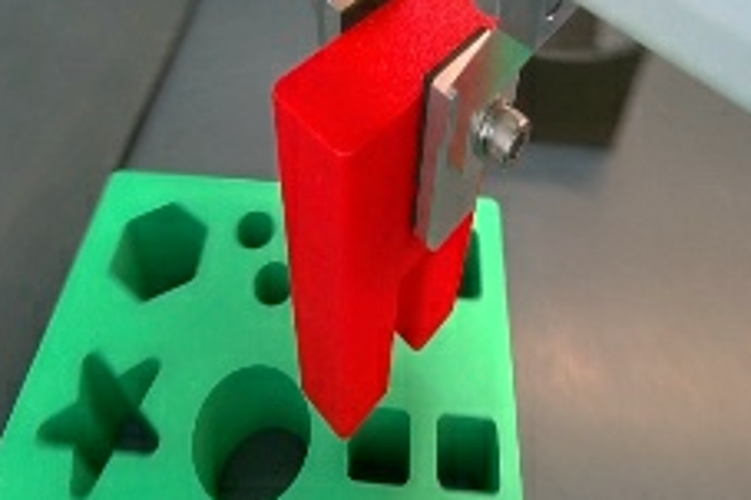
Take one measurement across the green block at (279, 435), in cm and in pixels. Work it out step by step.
Actual size ≈ 23.0 cm
Opposite edges: (4, 435), (514, 435)
Apparent size = 514 - 4 = 510 px
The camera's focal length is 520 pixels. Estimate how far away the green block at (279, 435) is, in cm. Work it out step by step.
Distance from the camera = focal length × actual size / apparent size = 520 × 23.0 / 510 = 23.5 cm
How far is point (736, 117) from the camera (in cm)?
41.6
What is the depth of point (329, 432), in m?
0.234
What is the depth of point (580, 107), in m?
0.379
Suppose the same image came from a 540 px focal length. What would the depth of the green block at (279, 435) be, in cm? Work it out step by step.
Distance from the camera = focal length × actual size / apparent size = 540 × 23.0 / 510 = 24.4 cm
